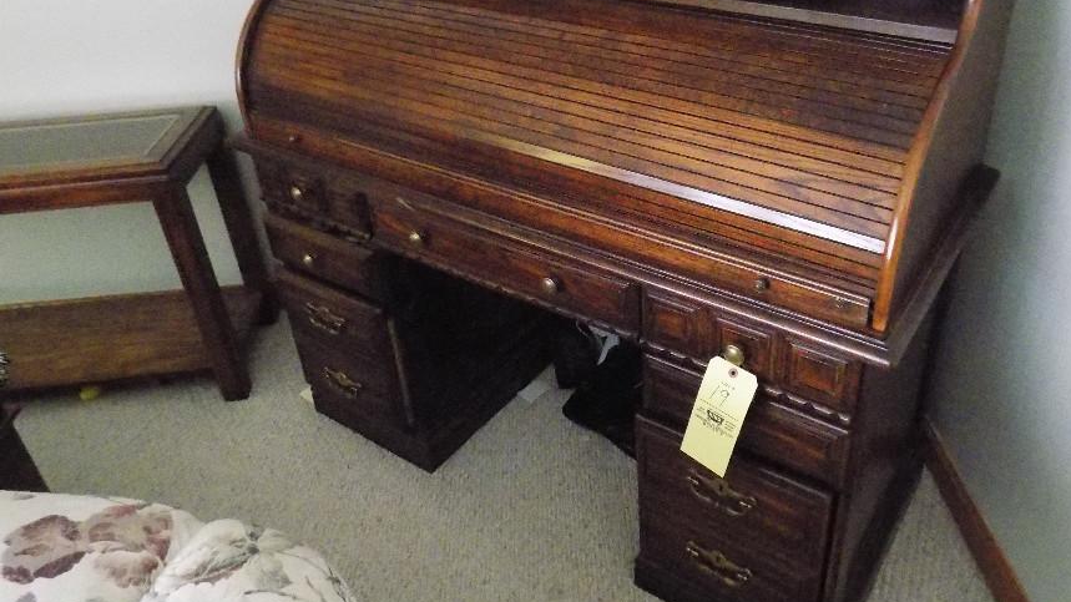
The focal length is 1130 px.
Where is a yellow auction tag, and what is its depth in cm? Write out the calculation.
Position in the image: (718, 414)
Endpoints: (705, 465), (733, 364)
Apparent span = √((733 − 705)² + (465 − 364)²) = 105 px
True span ≈ 14.3 cm
Distance = focal length × true span ÷ apparent span = 1130 × 14.3 ÷ 105 = 153.9 cm
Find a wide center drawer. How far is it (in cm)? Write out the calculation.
Position in the image: (509, 266)
Endpoints: (374, 216), (638, 313)
Apparent span = √((638 − 374)² + (313 − 216)²) = 281 px
True span ≈ 41.9 cm
Distance = focal length × true span ÷ apparent span = 1130 × 41.9 ÷ 281 = 168.5 cm
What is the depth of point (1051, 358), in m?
1.68
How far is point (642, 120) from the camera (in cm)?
149.9
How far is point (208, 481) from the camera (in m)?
2.15
